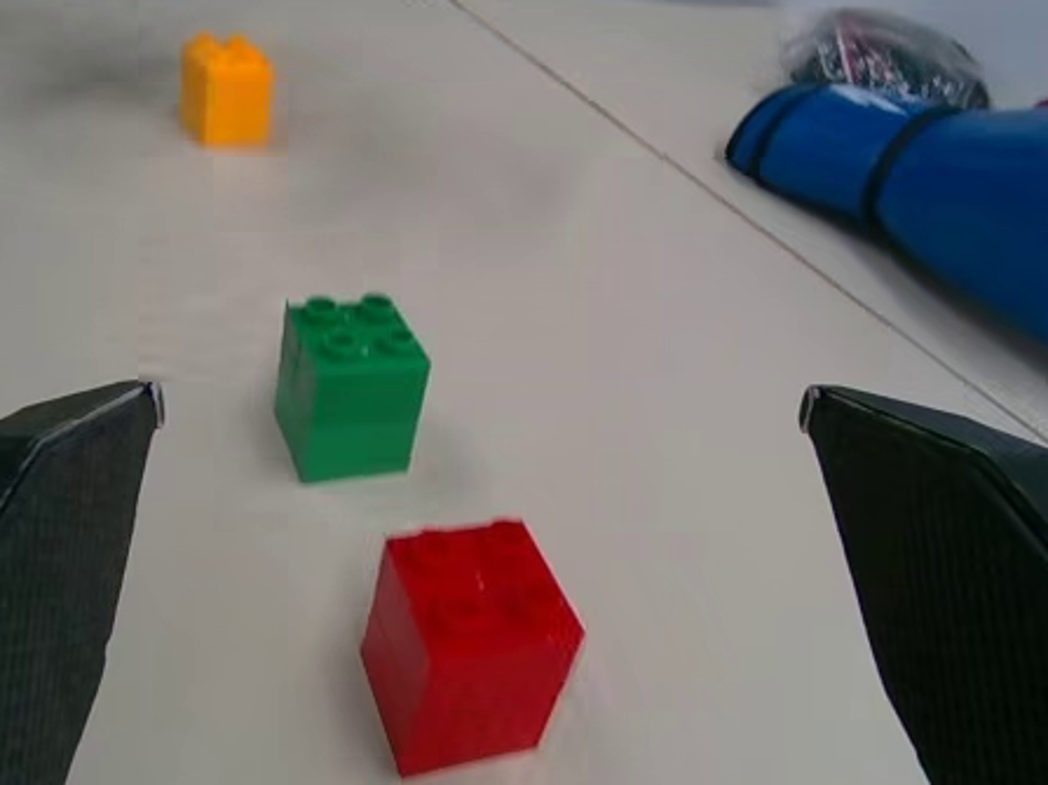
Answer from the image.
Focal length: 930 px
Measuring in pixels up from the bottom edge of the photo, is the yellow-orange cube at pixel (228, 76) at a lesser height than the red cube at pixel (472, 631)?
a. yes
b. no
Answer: b
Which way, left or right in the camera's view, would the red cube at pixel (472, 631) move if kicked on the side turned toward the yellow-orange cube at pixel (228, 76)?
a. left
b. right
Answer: b
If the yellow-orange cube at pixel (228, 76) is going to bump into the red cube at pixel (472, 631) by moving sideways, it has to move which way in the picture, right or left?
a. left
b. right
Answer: b
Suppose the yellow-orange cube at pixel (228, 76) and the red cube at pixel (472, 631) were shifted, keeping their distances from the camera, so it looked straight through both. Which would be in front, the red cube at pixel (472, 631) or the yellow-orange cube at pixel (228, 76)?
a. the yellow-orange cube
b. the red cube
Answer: b
